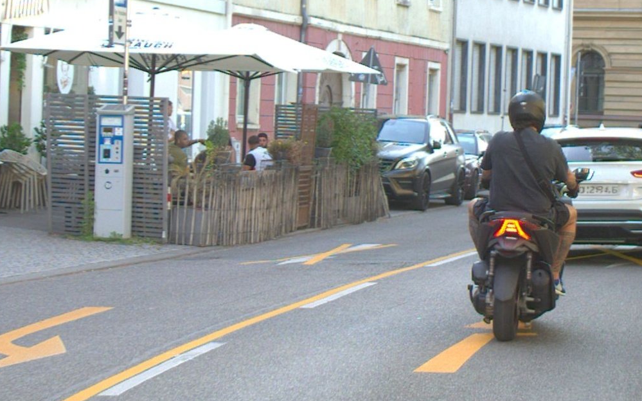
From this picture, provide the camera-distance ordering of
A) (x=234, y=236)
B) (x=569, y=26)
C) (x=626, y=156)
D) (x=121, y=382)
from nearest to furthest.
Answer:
(x=121, y=382) < (x=626, y=156) < (x=234, y=236) < (x=569, y=26)

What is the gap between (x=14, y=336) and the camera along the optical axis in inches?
612

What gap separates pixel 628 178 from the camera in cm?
2321

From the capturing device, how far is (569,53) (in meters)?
71.0

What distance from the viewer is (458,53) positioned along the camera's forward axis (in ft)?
195

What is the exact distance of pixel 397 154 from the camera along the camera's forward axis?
36259 millimetres

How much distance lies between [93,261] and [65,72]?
10487 mm

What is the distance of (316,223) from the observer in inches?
1246

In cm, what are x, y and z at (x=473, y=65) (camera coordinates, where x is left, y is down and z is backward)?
(-419, -367, -6076)

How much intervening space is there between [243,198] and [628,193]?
6.43 m

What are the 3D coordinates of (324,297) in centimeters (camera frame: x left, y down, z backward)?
(-3, 84, -1923)

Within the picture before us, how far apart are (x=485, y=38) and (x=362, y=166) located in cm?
2870

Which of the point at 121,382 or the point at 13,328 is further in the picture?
the point at 13,328

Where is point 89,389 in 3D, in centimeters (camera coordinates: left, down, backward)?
(133, 108, -1256)

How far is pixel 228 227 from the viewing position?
90.7 feet

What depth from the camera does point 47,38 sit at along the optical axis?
1150 inches

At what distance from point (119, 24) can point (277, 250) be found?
4.73m

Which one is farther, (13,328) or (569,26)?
(569,26)

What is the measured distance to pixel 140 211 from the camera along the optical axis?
2724 cm

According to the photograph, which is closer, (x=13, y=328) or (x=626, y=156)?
(x=13, y=328)

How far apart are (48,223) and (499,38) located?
118ft

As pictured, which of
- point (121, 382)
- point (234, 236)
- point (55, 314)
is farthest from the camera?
point (234, 236)

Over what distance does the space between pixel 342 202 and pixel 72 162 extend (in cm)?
597
